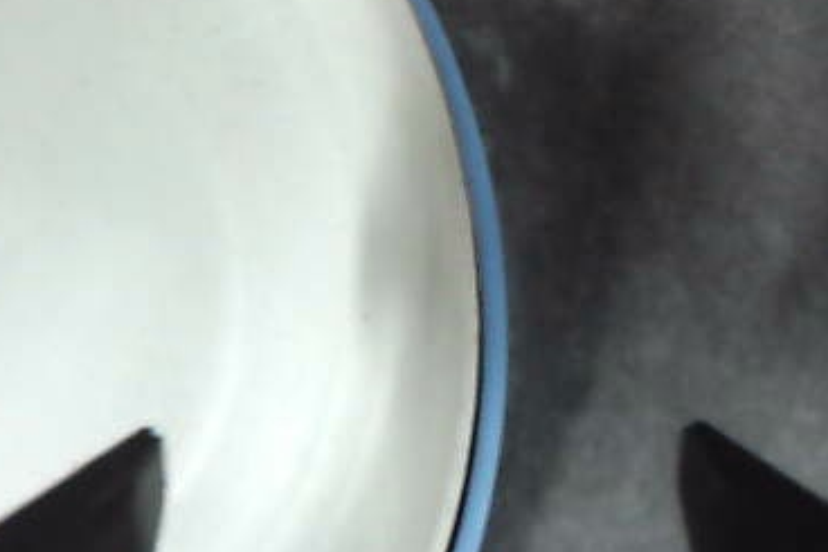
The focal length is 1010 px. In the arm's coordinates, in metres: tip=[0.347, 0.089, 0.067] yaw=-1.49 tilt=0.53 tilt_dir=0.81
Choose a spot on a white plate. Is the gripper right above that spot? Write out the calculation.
White plate: pixel (73, 156)
Spot straight below the gripper: (465, 436)
Gap right in the image ≈ -0.078 m
Gap up in the image ≈ 0.040 m
Image right, in the arm's axes = (cos(yaw), sin(yaw)) = (cos(-1.49), sin(-1.49)) = (0.081, -0.997)
Image up, in the arm's axes = (-sin(yaw), cos(yaw)) = (0.997, 0.081)
Move = gap right · image right + gap up · image up = -0.078 · (0.081, -0.997) + 0.040 · (0.997, 0.081) = (0.034, 0.081) m
New position = tip + move = (0.347, 0.089) + (0.034, 0.081) = (0.381, 0.170) m
Length of the move = √(0.034² + 0.081²) = 0.088 m
Lined up (within 0.02 m)? 0.088 ≥ 0.02, so no
